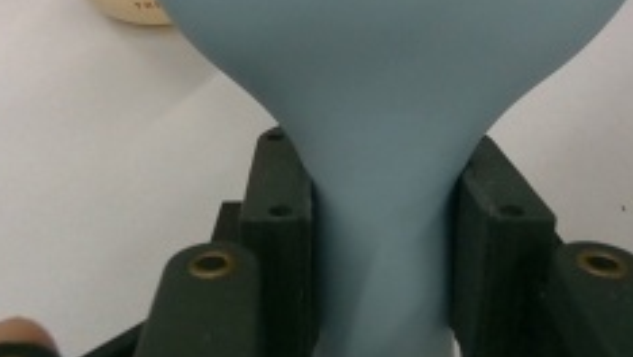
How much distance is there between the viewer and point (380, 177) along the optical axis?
0.08m

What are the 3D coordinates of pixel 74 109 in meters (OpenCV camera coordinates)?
(-0.109, -0.031, 0.264)

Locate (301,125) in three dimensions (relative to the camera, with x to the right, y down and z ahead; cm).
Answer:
(-0.2, -0.7, 7.8)

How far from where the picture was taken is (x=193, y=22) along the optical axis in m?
0.07

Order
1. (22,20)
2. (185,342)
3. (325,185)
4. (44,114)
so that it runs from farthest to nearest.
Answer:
(22,20) > (44,114) > (325,185) > (185,342)

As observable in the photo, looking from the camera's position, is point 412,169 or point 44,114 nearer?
point 412,169

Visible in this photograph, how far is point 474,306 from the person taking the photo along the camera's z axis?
3.06 inches

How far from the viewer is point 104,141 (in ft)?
0.83

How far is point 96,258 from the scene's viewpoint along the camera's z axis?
0.740 feet

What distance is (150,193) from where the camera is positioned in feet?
0.78

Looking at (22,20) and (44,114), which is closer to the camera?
(44,114)

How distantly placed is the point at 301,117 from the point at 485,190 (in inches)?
1.04

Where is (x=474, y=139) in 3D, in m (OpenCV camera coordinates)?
(0.021, -0.005, 0.079)

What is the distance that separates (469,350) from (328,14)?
1.88 inches

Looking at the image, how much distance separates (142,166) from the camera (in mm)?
244

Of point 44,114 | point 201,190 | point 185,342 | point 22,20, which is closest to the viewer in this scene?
point 185,342

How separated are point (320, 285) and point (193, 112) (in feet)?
0.60

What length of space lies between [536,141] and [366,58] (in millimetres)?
175

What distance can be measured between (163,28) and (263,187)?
224 millimetres

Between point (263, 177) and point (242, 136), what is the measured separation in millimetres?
162

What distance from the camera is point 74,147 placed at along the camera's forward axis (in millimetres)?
253

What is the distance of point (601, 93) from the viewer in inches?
9.18

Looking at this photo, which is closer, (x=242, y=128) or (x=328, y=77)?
(x=328, y=77)
